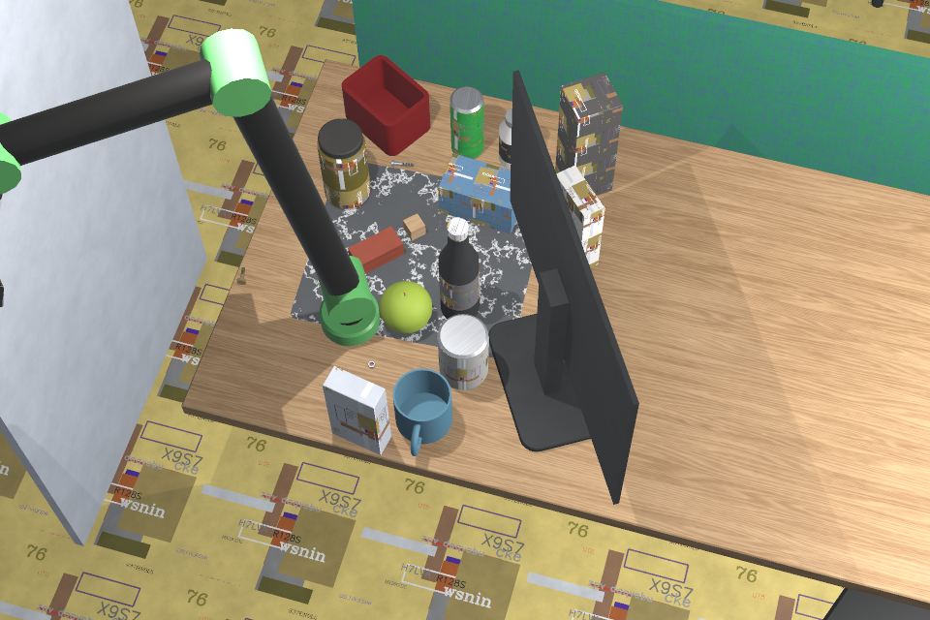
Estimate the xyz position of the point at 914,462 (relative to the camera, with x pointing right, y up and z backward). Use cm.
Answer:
(65.4, -22.2, -225.2)

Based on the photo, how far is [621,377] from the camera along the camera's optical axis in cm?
185.9

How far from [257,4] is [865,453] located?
2087 mm

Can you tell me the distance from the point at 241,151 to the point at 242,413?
1.36 metres

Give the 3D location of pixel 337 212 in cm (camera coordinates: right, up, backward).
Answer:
(-20.4, 15.6, -247.2)

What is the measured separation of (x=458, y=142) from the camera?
247.9cm

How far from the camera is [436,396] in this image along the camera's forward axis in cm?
230.8

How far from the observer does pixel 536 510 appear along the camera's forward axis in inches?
122.78

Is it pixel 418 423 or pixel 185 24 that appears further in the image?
pixel 185 24

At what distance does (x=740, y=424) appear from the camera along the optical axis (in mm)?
2285

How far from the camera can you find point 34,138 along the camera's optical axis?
1773 mm

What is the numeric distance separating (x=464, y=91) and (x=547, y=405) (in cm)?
51.5

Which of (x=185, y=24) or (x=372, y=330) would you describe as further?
(x=185, y=24)

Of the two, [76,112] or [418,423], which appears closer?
[76,112]

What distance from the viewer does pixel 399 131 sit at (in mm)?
2477

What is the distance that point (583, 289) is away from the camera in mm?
1957

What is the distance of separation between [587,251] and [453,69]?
2.018 feet
